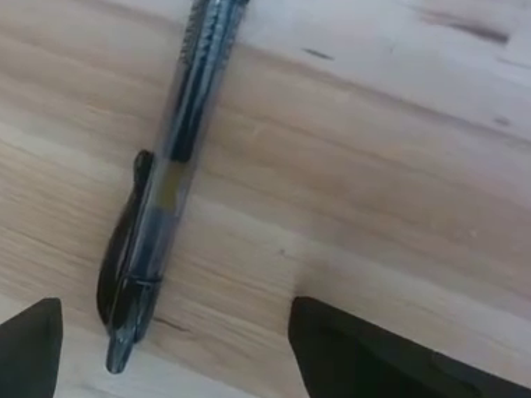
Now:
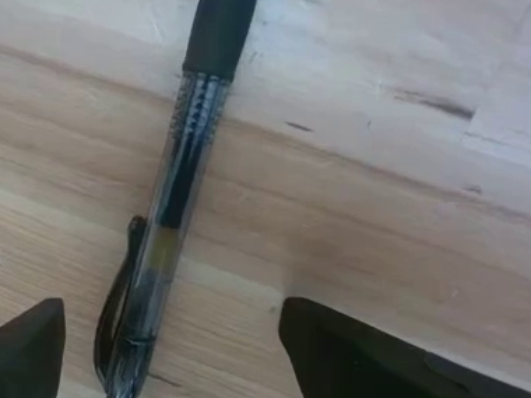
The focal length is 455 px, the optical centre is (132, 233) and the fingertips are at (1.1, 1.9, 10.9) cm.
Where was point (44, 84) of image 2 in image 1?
[46, 8]
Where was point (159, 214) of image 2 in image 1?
[167, 149]
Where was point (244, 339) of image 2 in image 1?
[252, 282]
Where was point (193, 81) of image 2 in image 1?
out of view
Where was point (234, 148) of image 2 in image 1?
[247, 77]
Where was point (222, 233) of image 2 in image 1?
[232, 169]
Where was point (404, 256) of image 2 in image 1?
[426, 194]
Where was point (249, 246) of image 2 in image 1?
[259, 183]
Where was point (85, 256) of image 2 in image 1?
[88, 193]
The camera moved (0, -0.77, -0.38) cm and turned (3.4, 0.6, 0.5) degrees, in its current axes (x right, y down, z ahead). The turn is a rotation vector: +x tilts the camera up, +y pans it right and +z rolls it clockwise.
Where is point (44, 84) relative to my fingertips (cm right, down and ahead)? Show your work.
Same point in image 1: (46, 8)
Lens distortion: small
Corrected for the turn = (46, 8) rotated by (-3.4, -0.6, -0.5) degrees = (42, 41)
Shift in y = 41 - 84 = -43 px
Pixels from centre = 41 - 233 = -192 px
Depth = (focal length * move down - pixels from centre * move ahead) / shift = (455 * (-0.77) - (-192) * (-0.38)) / (-43) = (-350.35 - 72.96) / (-43) = -423.31 / (-43) = 9.8 cm
Right of the camera = (x - centre x) * depth / focal length = (44 - 132) * 9.8 / 455 = -1.9 cm
Down from the camera = (y - centre y) * depth / focal length = (84 - 233) * 9.8 / 455 = -3.2 cm
Offset = (right, down, depth) - fingertips = (-1.9, -3.2, 9.8) - (1.1, 1.9, 10.9) = (-3.0, -5.1, -1.1) cm
If I closed now, would that point be between the fingertips? no
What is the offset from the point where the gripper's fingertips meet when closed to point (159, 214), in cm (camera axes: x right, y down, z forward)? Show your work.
Same point in image 1: (167, 149)
Lens distortion: small
Corrected for the turn = (167, 149) rotated by (-3.4, -0.6, -0.5) degrees = (161, 176)
Shift in y = 176 - 214 = -38 px
Pixels from centre = 176 - 233 = -57 px
Depth = (focal length * move down - pixels from centre * move ahead) / shift = (455 * (-0.77) - (-57) * (-0.38)) / (-38) = (-350.35 - 21.66) / (-38) = -372.01 / (-38) = 9.8 cm
Right of the camera = (x - centre x) * depth / focal length = (159 - 132) * 9.8 / 455 = 0.6 cm
Down from the camera = (y - centre y) * depth / focal length = (214 - 233) * 9.8 / 455 = -0.4 cm
Offset = (right, down, depth) - fingertips = (0.6, -0.4, 9.8) - (1.1, 1.9, 10.9) = (-0.5, -2.3, -1.1) cm
If I closed now, would that point be between the fingertips? no
